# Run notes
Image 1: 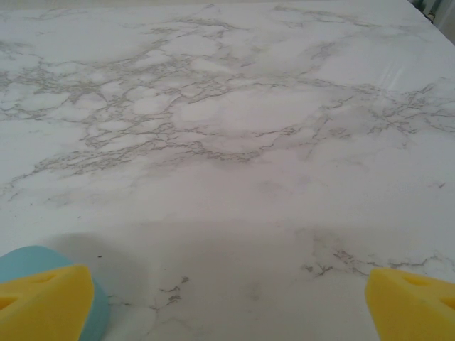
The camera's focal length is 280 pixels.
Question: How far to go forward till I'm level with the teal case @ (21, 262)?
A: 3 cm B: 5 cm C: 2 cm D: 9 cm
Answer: A

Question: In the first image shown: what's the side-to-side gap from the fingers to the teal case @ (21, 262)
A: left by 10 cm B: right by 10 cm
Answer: A

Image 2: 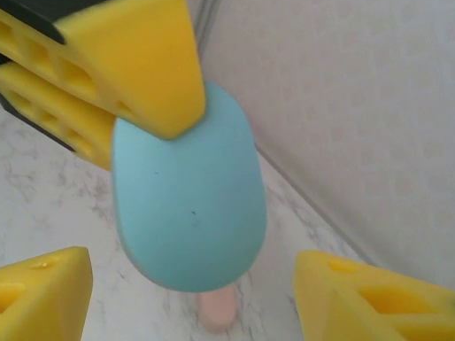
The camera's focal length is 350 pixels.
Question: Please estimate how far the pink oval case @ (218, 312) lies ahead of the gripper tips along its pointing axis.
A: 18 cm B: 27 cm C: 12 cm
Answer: A

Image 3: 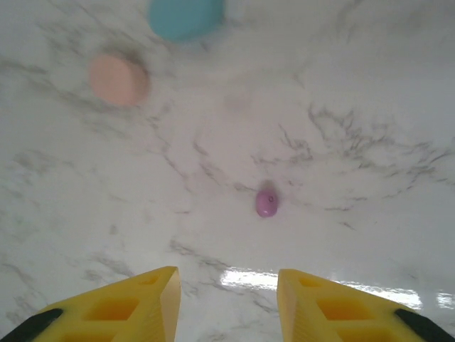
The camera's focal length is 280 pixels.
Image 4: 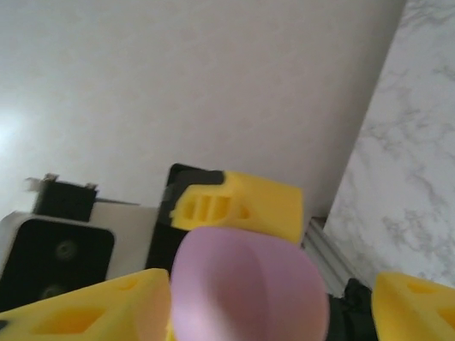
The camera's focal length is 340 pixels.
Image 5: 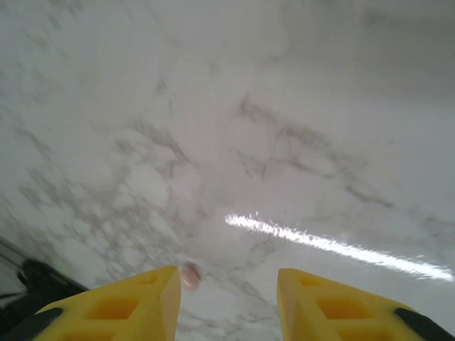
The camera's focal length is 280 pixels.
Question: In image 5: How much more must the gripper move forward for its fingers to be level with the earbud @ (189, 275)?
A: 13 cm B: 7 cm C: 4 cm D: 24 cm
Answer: A

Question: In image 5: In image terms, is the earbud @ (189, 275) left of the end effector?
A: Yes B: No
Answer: A

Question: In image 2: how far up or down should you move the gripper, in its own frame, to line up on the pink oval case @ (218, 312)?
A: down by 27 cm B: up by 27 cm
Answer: A

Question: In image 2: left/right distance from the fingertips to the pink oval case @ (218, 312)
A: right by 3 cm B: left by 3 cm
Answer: A

